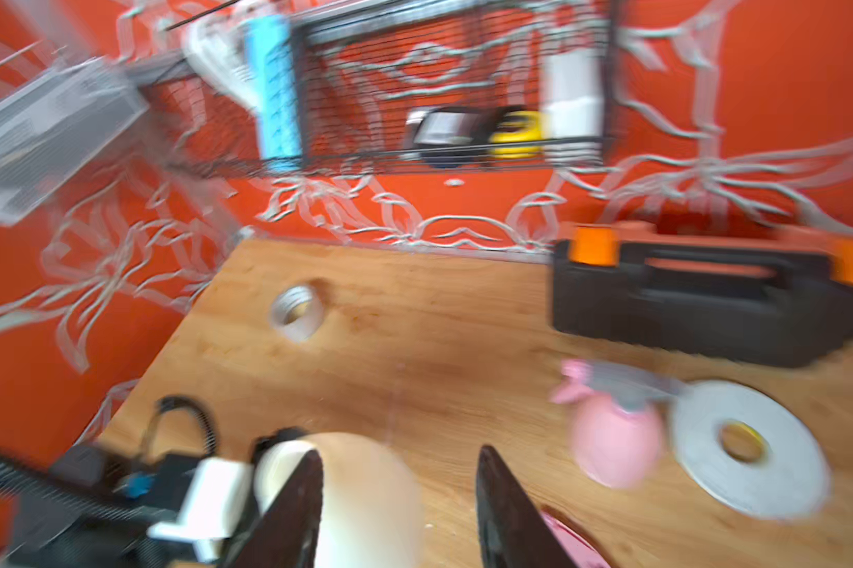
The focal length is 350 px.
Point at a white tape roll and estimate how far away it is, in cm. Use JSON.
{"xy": [776, 488], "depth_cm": 34.0}
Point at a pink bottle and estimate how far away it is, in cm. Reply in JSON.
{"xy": [617, 432], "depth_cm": 31.8}
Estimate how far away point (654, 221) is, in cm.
49.5
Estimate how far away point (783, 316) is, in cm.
30.9
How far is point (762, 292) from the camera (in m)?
0.311
